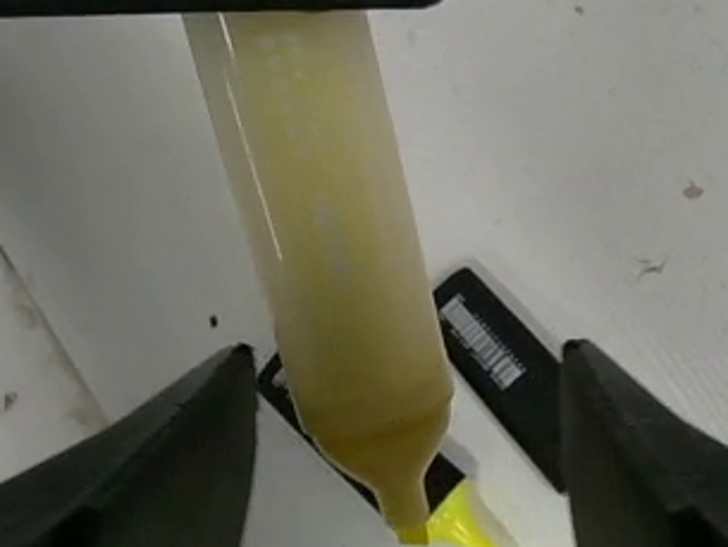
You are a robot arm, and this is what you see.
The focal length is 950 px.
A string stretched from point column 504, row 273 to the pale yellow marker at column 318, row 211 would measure 18.4 centimeters.
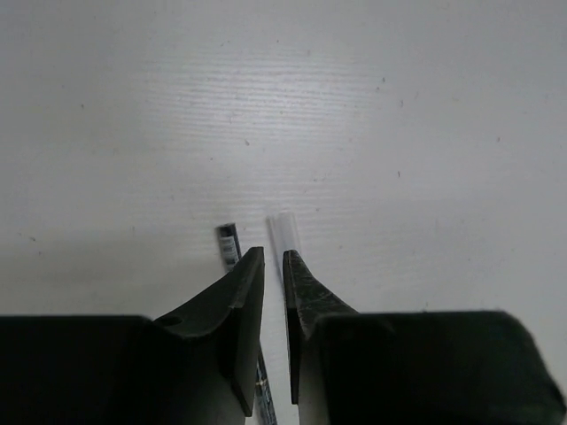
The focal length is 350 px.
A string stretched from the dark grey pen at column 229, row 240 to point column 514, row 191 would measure 21.2 centimeters.
